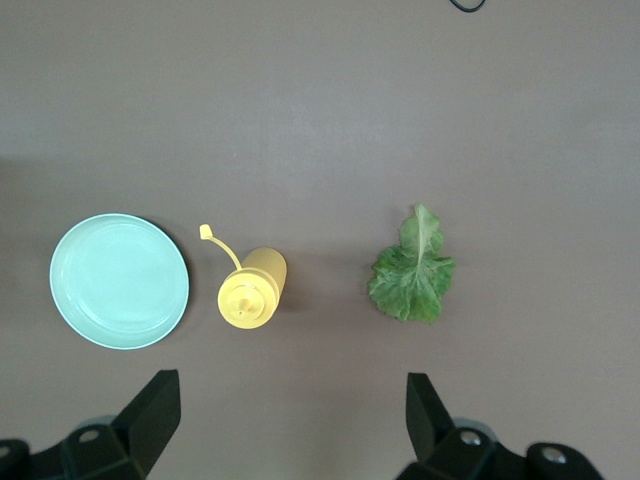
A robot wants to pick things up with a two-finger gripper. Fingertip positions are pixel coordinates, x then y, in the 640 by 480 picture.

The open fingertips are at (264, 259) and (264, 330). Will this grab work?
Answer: Yes

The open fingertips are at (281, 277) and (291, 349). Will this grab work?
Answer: No

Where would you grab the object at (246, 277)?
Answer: [[249, 256], [256, 329]]

